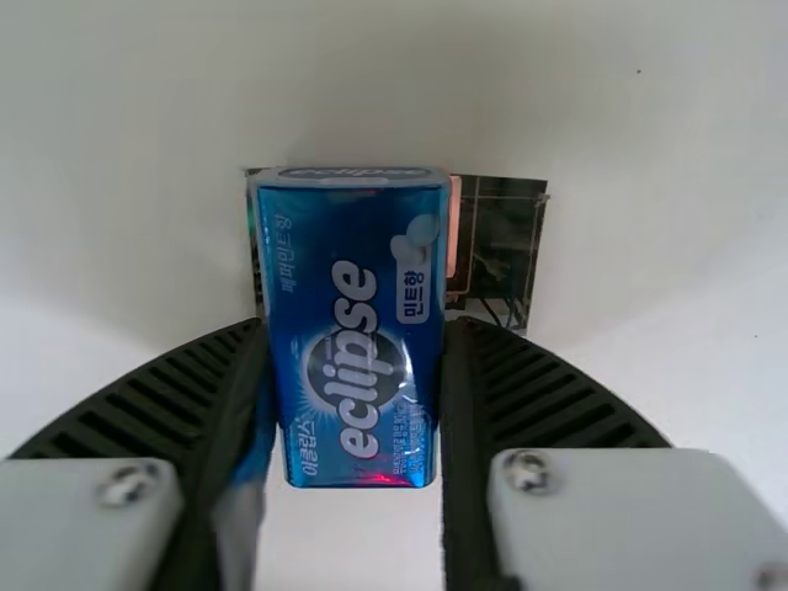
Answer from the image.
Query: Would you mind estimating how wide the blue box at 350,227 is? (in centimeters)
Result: Probably around 3.8 cm.
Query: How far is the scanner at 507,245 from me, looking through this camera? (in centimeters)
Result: It's roughly 11.5 cm from the lens.
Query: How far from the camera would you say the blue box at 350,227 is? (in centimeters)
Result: I'd estimate 9.4 cm.
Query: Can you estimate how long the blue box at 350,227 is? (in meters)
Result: My estimate is 0.076 m.
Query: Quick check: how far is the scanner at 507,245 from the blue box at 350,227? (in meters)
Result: approx 0.042 m
